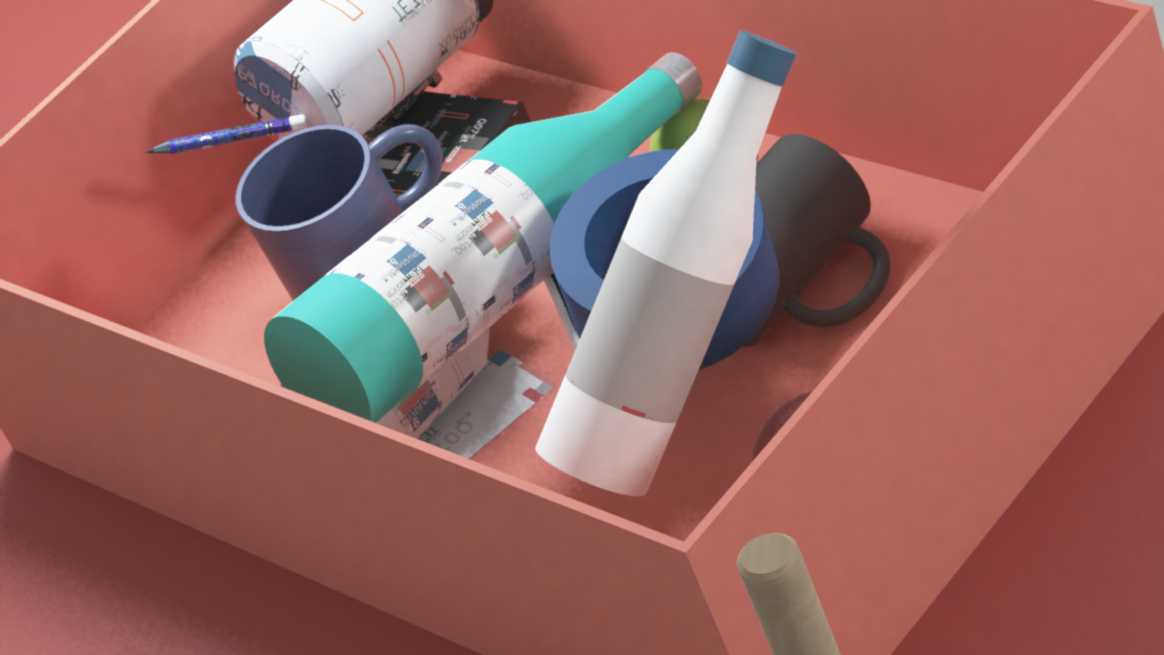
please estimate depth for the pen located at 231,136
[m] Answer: approx. 1.85 m
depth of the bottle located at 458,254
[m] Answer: approx. 1.64 m
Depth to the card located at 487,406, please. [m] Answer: approx. 1.78 m
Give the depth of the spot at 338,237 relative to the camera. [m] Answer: approx. 1.73 m
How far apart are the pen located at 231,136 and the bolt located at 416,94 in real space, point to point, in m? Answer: approx. 0.14 m
